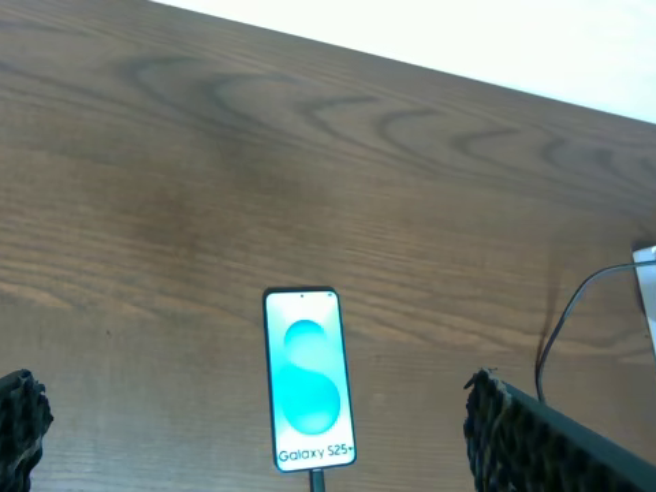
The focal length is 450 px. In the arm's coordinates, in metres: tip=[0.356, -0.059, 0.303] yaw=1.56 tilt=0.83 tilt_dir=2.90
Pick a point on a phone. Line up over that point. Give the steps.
Phone: pixel (308, 376)
Where the gripper would land: (169, 403)
Error right in the image ~ 0.124 m
Error up in the image ~ 0.025 m
Image right, in the arm's axes = (cos(yaw), sin(yaw)) = (cos(1.56), sin(1.56)) = (0.011, 1.000)
Image up, in the arm's axes = (-sin(yaw), cos(yaw)) = (-1.000, 0.011)
Move = error right * image right + error up * image up = 0.124 * (0.011, 1.000) + 0.025 * (-1.000, 0.011) = (-0.024, 0.124) m
Target = tip + move = (0.356, -0.059) + (-0.024, 0.124) = (0.332, 0.065) m
Length of the move = sqrt((-0.024)**2 + 0.124**2) = 0.126 m
Lined up to begin with (within 0.02 m)? 0.126 >= 0.02, so no
